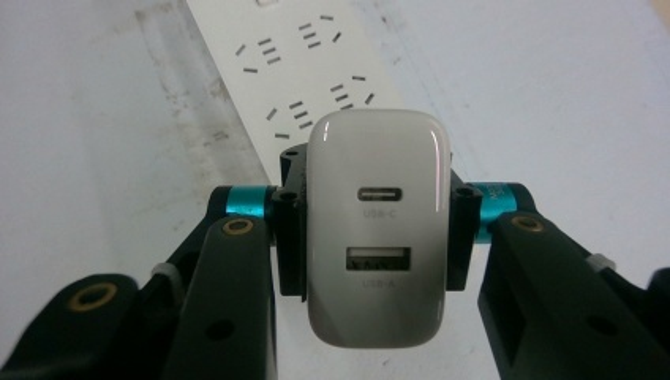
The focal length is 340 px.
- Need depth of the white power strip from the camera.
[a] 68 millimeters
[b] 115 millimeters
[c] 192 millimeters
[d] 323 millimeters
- c
